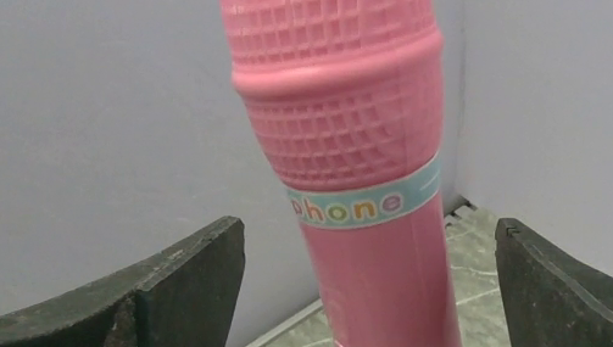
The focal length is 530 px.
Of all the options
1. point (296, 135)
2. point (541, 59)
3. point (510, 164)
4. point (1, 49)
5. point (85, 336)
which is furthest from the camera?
point (510, 164)

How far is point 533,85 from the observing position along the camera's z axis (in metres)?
0.552

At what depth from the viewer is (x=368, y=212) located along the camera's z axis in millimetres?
109

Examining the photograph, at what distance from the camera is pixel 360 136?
0.328 ft

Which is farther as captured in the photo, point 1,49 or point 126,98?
point 126,98

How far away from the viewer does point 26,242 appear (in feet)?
1.490

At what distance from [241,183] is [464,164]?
0.333 meters

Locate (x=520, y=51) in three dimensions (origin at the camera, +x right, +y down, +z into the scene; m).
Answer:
(0.233, -0.133, 0.546)

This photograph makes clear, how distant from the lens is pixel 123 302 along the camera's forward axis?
0.094 metres

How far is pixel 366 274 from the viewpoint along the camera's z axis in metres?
0.116

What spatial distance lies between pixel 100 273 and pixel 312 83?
456mm

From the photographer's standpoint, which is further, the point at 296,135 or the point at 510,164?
the point at 510,164

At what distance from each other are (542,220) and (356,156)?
59.4cm

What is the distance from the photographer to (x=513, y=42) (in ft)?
1.804

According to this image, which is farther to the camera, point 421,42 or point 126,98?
point 126,98

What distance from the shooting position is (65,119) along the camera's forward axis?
1.398 ft

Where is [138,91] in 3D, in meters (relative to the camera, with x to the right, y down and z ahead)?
(-0.132, -0.066, 0.445)

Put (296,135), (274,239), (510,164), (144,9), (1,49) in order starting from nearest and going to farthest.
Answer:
(296,135) < (1,49) < (144,9) < (274,239) < (510,164)

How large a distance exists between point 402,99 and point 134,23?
1.203ft

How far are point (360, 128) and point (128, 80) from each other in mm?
373

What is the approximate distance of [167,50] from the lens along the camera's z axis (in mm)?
441

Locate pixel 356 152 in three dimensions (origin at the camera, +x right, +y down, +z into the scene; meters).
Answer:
(0.010, -0.004, 0.102)

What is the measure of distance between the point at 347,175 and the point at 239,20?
0.036 metres
